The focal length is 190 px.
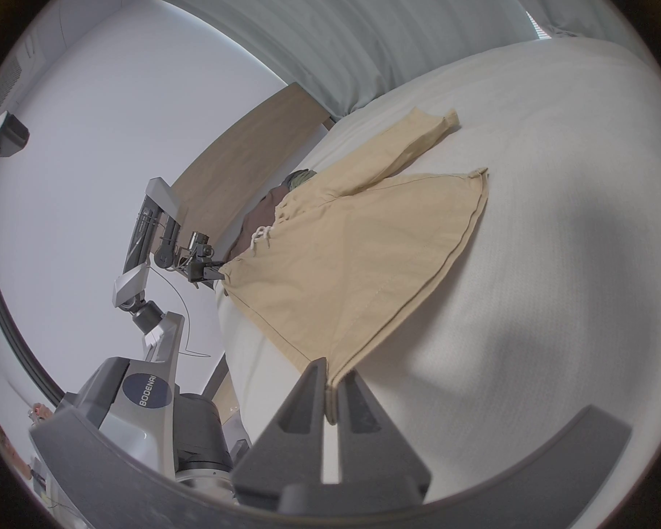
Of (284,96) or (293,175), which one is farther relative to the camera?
(284,96)

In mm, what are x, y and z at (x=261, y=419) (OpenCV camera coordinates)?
(-79, 179, 173)

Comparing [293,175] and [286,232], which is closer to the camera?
[286,232]

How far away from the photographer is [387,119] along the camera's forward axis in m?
0.483

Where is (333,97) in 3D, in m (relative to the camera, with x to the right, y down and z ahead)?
(0.023, -1.208, 1.091)

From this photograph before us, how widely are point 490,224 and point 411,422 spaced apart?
15.6 centimetres

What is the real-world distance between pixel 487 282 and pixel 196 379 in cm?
152.7

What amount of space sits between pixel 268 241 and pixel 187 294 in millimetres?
891

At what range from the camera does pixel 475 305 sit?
106 millimetres

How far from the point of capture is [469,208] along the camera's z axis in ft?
0.434

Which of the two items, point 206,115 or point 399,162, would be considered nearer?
point 399,162

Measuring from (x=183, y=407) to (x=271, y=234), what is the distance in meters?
0.391

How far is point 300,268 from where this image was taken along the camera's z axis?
27.0 cm

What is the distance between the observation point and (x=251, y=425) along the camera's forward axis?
0.176 metres

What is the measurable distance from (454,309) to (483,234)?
2.60 inches

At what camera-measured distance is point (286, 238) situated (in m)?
0.381

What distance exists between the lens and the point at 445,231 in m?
0.135

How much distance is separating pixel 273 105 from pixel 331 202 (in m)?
1.239

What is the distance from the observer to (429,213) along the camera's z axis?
15.8cm

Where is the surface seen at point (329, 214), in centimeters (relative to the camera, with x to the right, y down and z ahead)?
(-0.2, -8.5, 31.3)

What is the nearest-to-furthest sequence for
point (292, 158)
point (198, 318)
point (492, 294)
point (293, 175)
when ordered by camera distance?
point (492, 294), point (293, 175), point (198, 318), point (292, 158)

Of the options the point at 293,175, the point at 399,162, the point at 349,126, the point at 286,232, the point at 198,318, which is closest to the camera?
the point at 399,162

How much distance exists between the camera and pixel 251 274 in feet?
1.196
